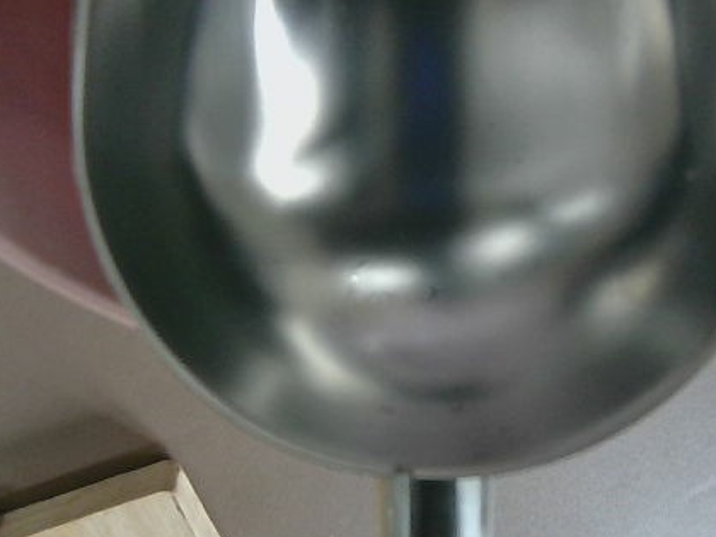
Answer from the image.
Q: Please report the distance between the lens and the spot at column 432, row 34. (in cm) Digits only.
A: 13.1
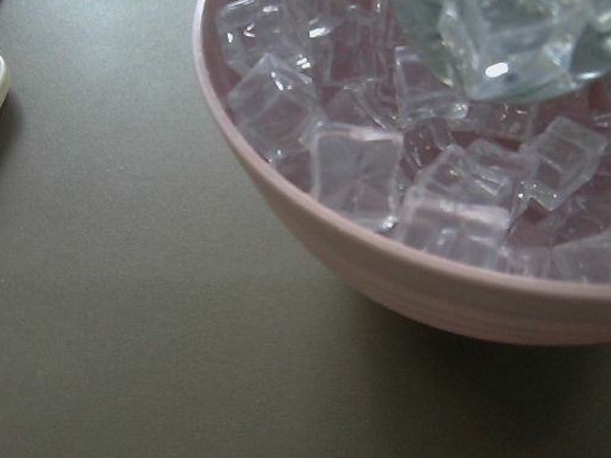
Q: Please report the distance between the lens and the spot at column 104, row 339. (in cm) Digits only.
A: 21.8
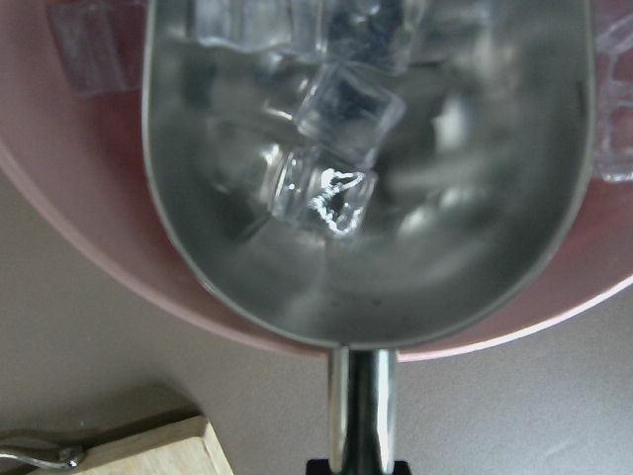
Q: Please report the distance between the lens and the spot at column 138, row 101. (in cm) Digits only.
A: 14.1
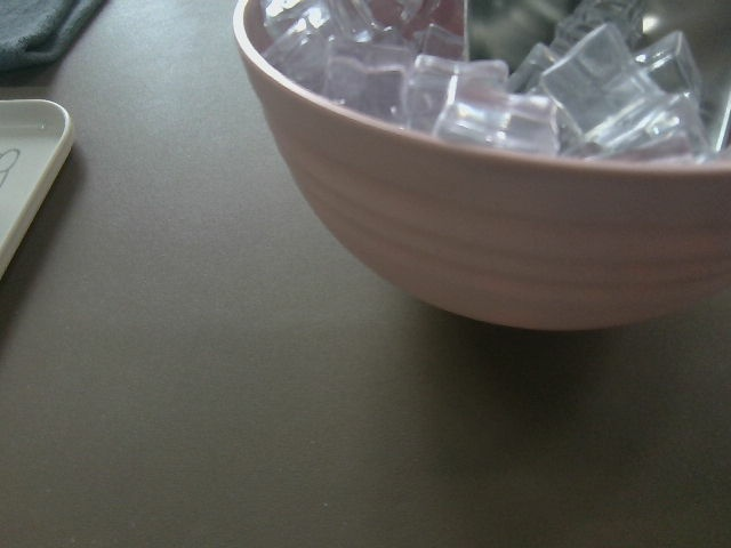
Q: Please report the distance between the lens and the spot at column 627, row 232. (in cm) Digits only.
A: 10.9
